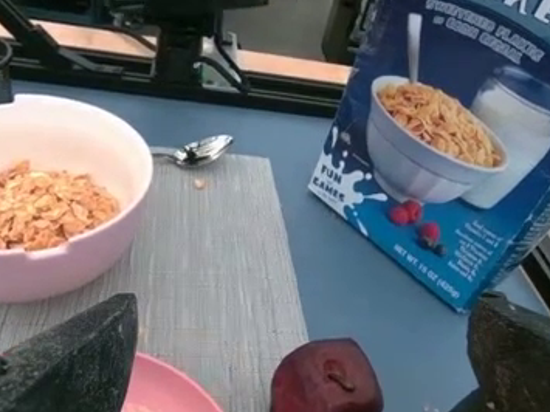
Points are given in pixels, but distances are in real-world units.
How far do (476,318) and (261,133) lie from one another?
1.690 ft

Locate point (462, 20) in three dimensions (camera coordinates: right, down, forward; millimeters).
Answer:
(134, -133, 372)

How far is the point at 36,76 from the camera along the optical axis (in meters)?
0.591

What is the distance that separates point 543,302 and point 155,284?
1.163ft

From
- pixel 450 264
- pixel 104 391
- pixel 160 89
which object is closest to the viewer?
pixel 104 391

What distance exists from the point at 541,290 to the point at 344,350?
0.924 ft

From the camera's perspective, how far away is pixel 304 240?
469mm

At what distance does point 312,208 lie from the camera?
51.0 centimetres

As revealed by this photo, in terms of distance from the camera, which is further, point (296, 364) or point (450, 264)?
point (450, 264)

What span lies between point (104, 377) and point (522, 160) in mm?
351

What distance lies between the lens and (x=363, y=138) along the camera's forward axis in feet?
1.493

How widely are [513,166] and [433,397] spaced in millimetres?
177

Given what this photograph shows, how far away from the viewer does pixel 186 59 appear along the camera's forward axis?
1.986ft

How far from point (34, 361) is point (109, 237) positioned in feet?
0.854

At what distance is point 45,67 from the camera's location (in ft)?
1.936

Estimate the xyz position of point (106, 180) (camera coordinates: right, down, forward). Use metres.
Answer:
(-0.140, -0.021, 0.407)

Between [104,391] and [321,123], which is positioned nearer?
[104,391]

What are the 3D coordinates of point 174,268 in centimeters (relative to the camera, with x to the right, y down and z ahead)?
(-8.3, 5.2, 40.7)

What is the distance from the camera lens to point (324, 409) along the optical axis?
0.268 meters

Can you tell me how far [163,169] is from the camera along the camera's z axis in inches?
20.03

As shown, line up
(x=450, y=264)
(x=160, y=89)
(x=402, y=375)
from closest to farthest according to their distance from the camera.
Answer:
(x=402, y=375) → (x=450, y=264) → (x=160, y=89)

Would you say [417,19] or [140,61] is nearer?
[417,19]

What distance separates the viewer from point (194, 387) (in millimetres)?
297
